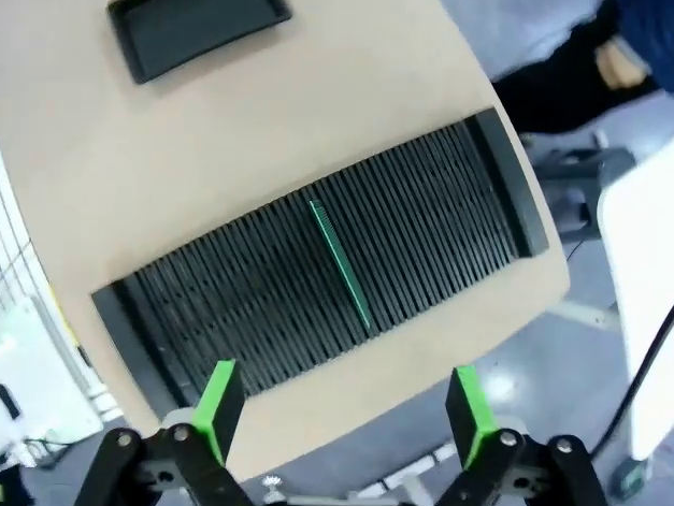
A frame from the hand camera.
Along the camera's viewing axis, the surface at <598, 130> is 149 cm out.
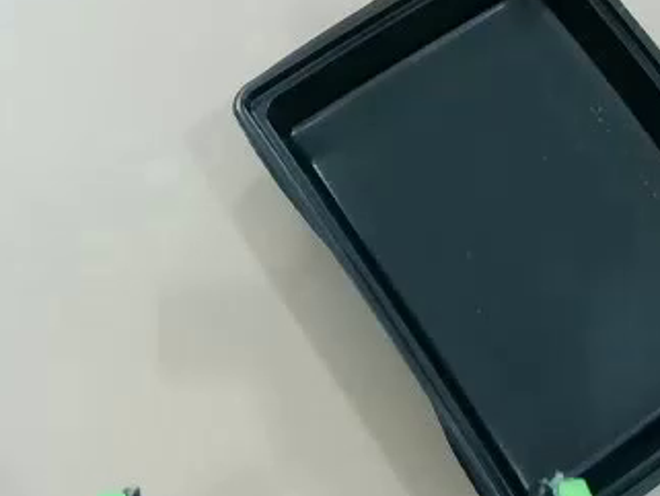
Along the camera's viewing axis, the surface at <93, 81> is 30 cm out.
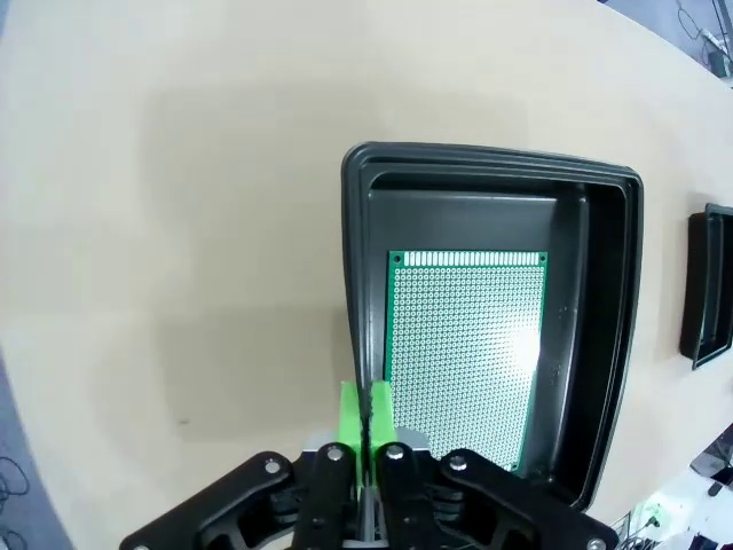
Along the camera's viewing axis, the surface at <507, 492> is 9 cm out.
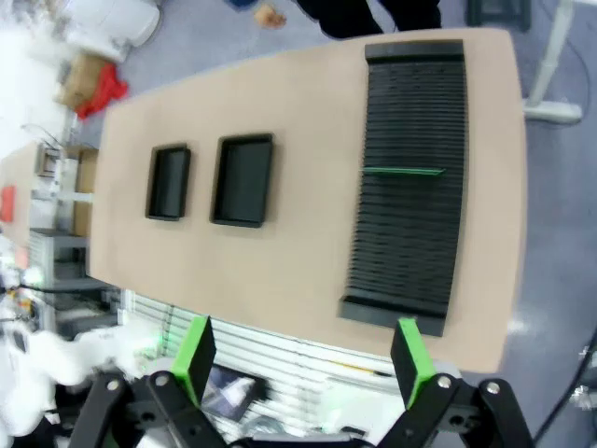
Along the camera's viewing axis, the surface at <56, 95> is 245 cm out.
